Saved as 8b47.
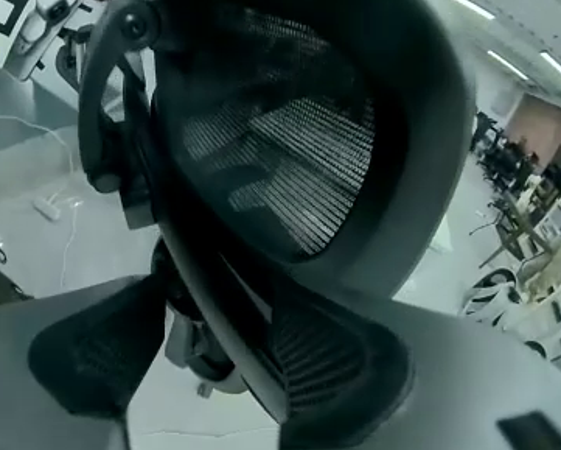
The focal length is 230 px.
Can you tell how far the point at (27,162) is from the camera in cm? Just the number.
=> 80.3
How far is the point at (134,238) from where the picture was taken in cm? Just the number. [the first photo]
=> 107.1
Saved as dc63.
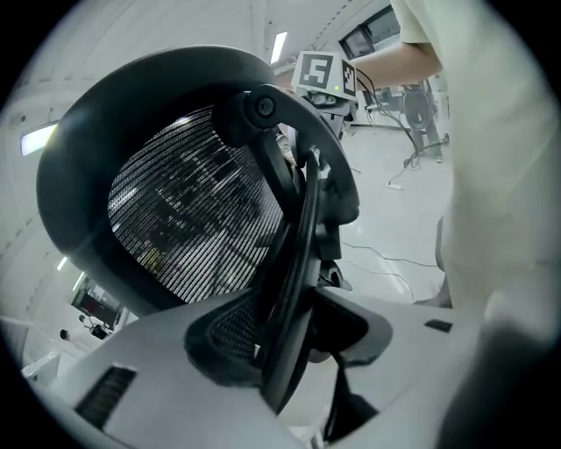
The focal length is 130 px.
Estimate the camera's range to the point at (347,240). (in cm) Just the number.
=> 122.7
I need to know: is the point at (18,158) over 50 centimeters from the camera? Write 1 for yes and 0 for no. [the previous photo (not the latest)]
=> 1
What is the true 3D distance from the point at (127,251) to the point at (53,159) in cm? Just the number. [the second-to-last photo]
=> 76.3
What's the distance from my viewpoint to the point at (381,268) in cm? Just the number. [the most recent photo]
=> 89.9
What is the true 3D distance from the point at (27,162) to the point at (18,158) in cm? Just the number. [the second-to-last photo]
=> 6.3
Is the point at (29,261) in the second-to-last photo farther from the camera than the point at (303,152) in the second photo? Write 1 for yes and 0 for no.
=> 1
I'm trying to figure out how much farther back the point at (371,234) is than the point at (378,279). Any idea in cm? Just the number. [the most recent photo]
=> 26.4
